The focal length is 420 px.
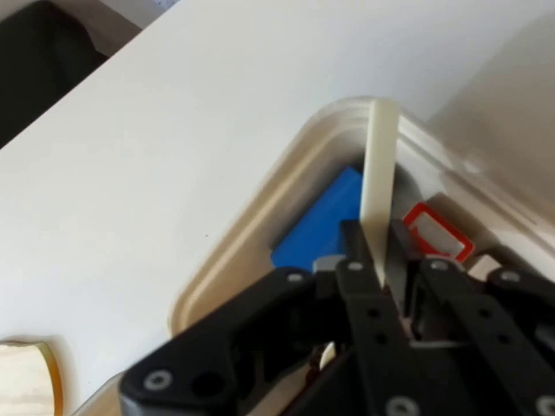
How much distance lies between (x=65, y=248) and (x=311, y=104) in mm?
184

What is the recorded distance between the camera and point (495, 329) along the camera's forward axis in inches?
3.57

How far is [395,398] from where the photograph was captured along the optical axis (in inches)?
2.75

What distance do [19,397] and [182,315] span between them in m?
0.160

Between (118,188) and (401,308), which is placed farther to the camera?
(118,188)

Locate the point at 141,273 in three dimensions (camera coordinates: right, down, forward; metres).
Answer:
(-0.083, 0.040, 0.263)

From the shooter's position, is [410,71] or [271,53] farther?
[271,53]

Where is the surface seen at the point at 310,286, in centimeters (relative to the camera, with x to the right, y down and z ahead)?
(0.9, 2.2, 11.9)

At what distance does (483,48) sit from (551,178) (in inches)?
2.75

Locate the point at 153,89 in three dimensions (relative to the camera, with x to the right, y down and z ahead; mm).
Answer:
(-76, -73, 265)

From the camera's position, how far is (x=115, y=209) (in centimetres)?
27.2

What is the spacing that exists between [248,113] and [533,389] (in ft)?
0.663

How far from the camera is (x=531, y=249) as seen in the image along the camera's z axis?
0.545 feet

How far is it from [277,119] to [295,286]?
142mm

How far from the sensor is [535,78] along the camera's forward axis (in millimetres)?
196

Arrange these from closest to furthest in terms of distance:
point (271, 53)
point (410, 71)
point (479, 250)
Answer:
point (479, 250) < point (410, 71) < point (271, 53)

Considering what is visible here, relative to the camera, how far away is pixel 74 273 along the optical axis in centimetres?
27.8

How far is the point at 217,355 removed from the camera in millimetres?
91

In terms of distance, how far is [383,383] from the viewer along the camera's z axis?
7.3cm

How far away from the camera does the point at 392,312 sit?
0.098 metres

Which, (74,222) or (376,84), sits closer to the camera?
(376,84)

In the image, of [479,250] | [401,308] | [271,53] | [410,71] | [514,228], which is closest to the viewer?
[401,308]

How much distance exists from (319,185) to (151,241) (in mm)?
119
